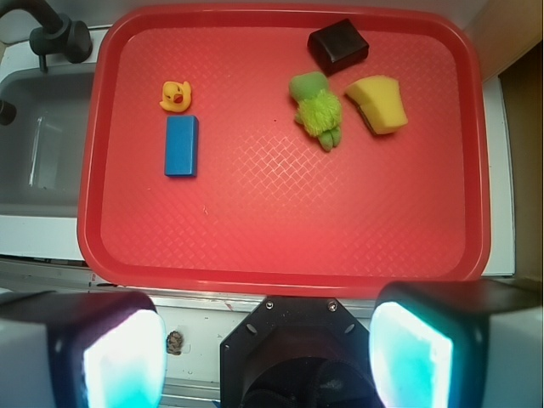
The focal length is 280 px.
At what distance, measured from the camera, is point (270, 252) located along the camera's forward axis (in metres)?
0.28

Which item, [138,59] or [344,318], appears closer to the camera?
[344,318]

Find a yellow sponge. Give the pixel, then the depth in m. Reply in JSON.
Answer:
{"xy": [379, 104], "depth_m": 0.262}

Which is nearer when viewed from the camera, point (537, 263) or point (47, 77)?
point (537, 263)

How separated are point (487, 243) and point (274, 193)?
0.22m

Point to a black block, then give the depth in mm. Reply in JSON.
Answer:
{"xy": [337, 46], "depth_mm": 279}

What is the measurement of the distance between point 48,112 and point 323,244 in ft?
1.15

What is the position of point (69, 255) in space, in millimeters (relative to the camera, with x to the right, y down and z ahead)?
(-208, 52, 297)

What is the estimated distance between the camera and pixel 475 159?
0.28 metres

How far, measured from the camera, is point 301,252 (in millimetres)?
283

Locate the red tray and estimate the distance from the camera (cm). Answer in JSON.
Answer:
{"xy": [280, 246], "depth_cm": 28.4}

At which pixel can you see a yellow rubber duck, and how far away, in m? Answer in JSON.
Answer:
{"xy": [177, 95], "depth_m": 0.280}

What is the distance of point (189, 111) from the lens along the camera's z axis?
0.977ft

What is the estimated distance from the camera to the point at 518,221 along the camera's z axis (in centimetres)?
28.3

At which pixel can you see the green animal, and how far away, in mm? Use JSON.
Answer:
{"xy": [317, 107], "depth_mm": 262}

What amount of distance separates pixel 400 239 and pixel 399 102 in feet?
0.45

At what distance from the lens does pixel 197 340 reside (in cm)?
28.8

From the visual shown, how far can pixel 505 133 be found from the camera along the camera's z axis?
0.29 metres

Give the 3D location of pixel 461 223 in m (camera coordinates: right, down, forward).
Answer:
(0.212, 0.017, 0.281)

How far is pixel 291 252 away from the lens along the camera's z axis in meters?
0.28

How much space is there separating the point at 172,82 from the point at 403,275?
1.009 ft

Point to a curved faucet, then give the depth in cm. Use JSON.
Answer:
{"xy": [51, 29], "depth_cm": 27.6}
